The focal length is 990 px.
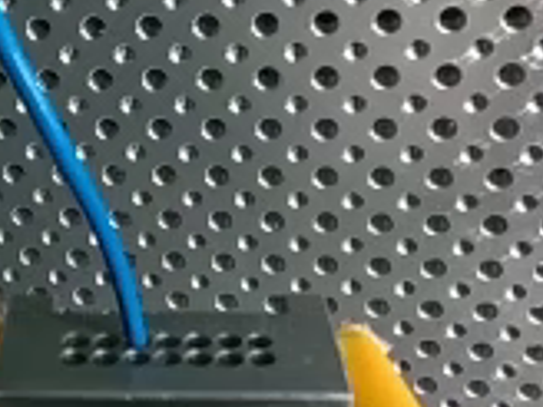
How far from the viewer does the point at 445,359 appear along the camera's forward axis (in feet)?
1.365

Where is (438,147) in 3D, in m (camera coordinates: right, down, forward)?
(0.058, -0.020, 0.362)

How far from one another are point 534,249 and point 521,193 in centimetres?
2.6

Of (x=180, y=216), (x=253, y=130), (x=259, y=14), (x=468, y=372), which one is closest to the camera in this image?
(x=259, y=14)

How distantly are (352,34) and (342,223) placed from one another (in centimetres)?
7.7

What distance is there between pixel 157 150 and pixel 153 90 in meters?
0.025

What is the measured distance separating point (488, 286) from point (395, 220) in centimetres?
4.6

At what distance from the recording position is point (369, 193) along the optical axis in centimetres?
37.5

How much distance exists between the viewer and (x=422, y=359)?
1.368ft

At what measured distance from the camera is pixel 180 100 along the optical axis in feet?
1.187

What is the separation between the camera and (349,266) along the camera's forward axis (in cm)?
39.4

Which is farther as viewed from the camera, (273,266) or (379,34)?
(273,266)

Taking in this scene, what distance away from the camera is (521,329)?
0.404m

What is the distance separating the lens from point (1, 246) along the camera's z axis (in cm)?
40.2

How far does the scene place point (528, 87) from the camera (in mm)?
348

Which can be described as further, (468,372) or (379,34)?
(468,372)

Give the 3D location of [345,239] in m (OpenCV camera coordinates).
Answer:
(0.028, 0.014, 0.388)

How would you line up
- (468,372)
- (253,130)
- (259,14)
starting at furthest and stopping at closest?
(468,372) > (253,130) > (259,14)

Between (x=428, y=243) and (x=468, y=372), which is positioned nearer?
(x=428, y=243)

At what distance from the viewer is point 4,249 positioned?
0.402 metres

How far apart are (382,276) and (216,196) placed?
7.2 cm

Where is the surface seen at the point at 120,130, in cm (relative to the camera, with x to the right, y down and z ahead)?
(-5.6, -2.7, 36.8)
